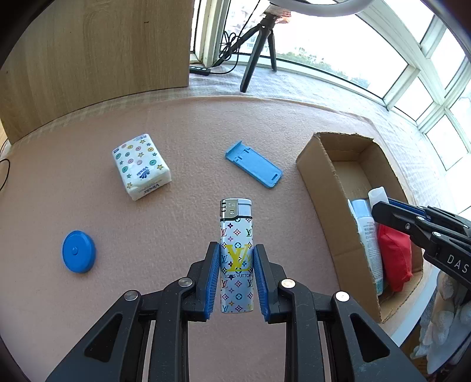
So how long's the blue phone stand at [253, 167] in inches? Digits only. 3.1
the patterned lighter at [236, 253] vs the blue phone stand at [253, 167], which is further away blue phone stand
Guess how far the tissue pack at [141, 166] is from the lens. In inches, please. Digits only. 7.1
